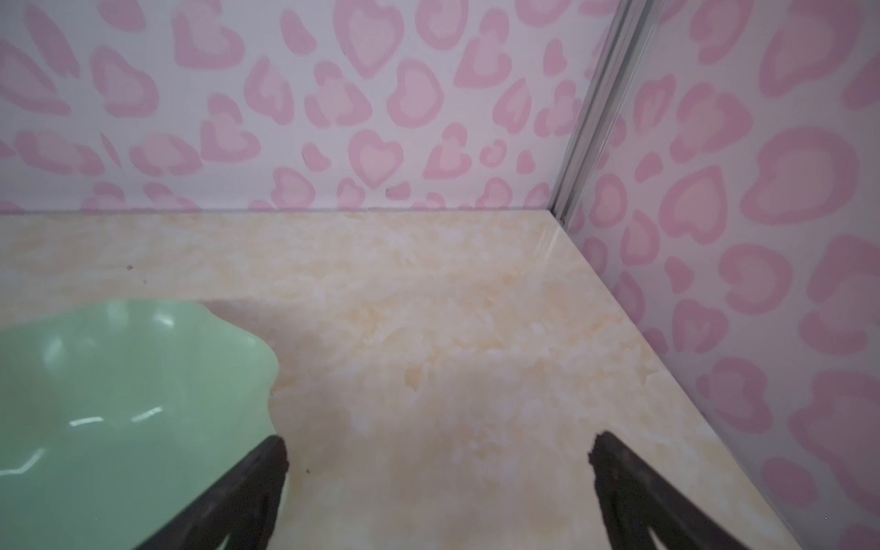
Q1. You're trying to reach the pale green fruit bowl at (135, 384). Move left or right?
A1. Left

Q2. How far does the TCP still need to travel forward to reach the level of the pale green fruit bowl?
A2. Roughly 9 cm

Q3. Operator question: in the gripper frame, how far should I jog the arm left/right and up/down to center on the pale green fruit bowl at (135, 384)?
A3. Left 20 cm / down 7 cm

